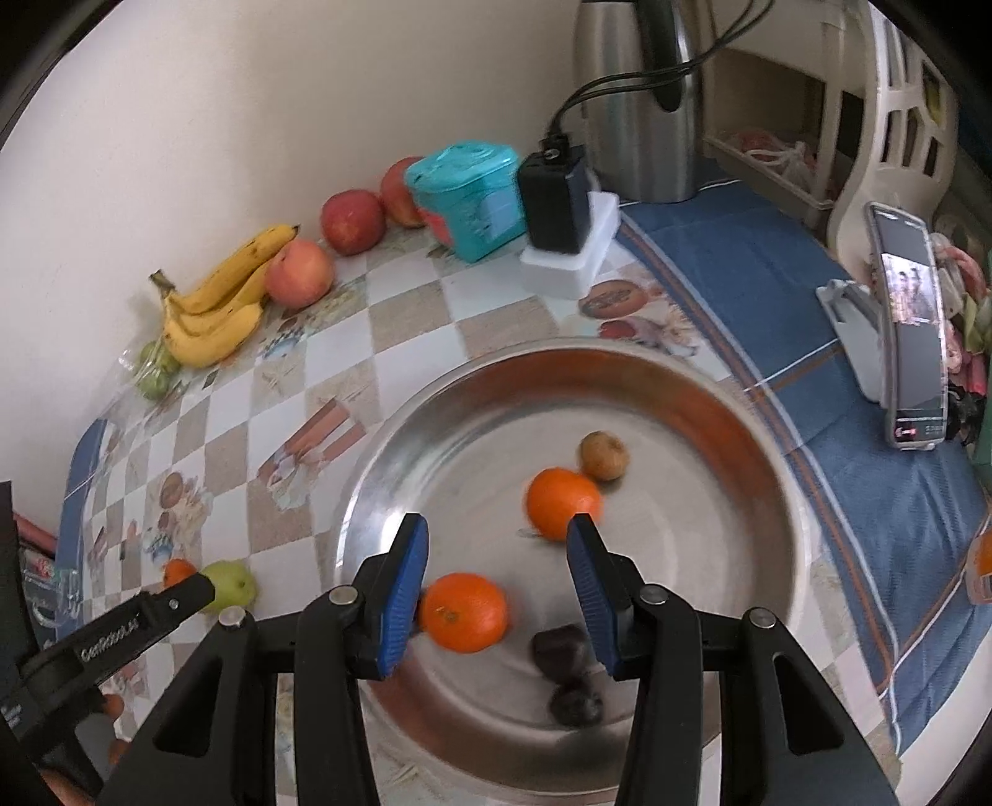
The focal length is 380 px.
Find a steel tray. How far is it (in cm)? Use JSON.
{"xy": [732, 410], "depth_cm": 16.2}
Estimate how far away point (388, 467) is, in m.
0.204
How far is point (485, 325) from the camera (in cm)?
26.8
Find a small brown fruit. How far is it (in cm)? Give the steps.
Location: (603, 456)
Edges: (604, 431), (604, 484)
Size in the image = 484 − 431 = 53 px
Physical size ≈ 2.6 cm
Distance = focal length × physical size / size in the image = 380 × 2.6 / 53 = 18.6 cm
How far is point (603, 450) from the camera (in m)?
0.180
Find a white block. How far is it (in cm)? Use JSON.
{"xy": [573, 271], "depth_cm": 24.1}
